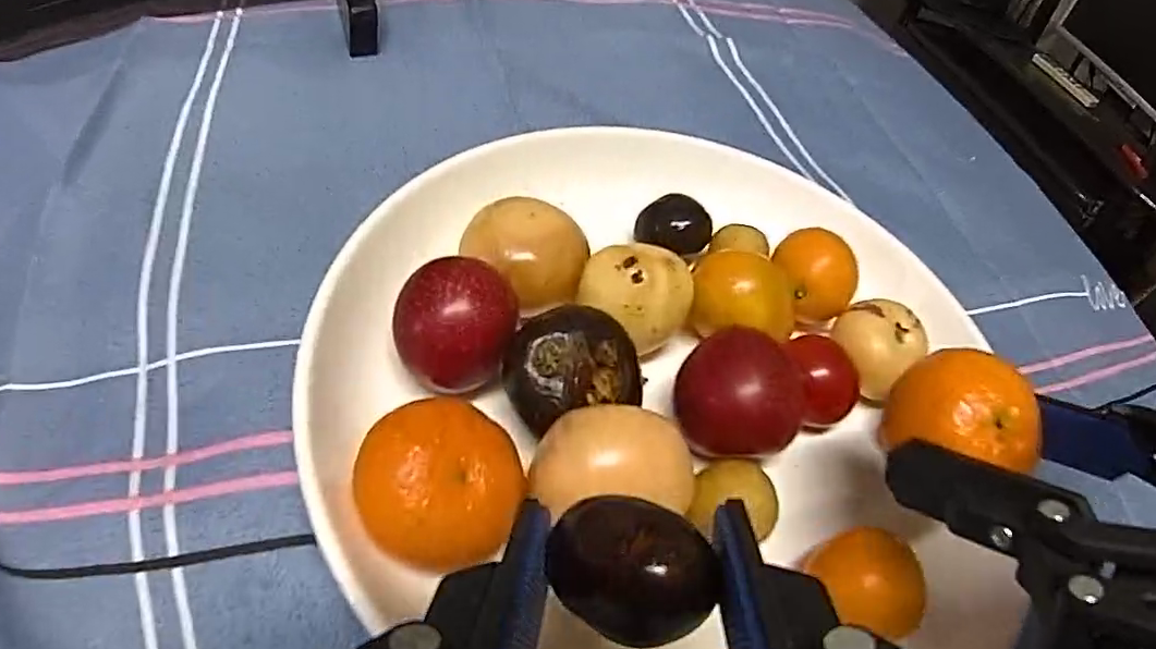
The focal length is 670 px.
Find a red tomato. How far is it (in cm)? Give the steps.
Position in the image: (831, 379)
Endpoints: (816, 334), (836, 422)
Size in the image = √((836 − 816)² + (422 − 334)²) = 90 px
Physical size ≈ 3.2 cm
Distance = focal length × physical size ÷ size in the image = 670 × 3.2 ÷ 90 = 23.8 cm
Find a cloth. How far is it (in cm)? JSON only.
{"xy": [117, 365], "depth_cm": 18.4}
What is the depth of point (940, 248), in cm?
32.9
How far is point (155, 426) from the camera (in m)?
0.176
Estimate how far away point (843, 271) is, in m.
0.250
